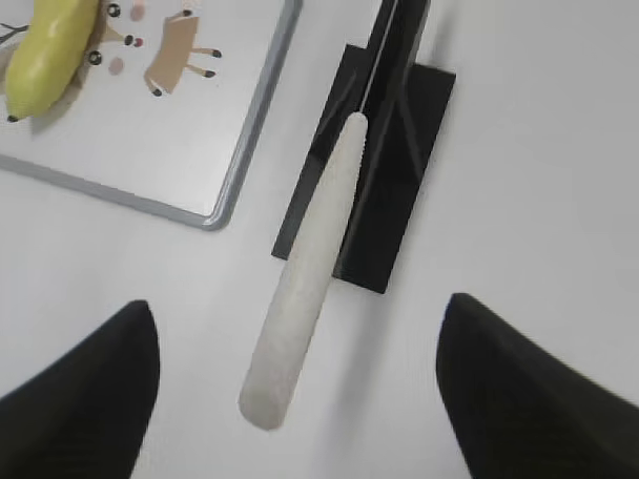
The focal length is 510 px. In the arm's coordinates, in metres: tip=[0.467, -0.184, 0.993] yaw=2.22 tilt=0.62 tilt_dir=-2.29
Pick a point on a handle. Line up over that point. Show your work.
Handle: pixel (304, 285)
Spot straight below the gripper: (341, 332)
Gap right in the picture: about -0.007 m
Gap up in the picture: about 0.019 m
Picture right, in the arm's axes = (cos(yaw), sin(yaw)) = (cos(2.22), sin(2.22)) = (-0.605, 0.797)
Picture up, in the arm's axes = (-sin(yaw), cos(yaw)) = (-0.797, -0.605)
Move = gap right * picture right + gap up * picture up = -0.007 * (-0.605, 0.797) + 0.019 * (-0.797, -0.605) = (-0.011, -0.017) m
New position = tip + move = (0.467, -0.184) + (-0.011, -0.017) = (0.456, -0.201) m
Length of the move = sqrt((-0.011)^2 + (-0.017)^2) = 0.02025 m
Already lined up (within 0.02 m)? 0.02025 >= 0.02, so no
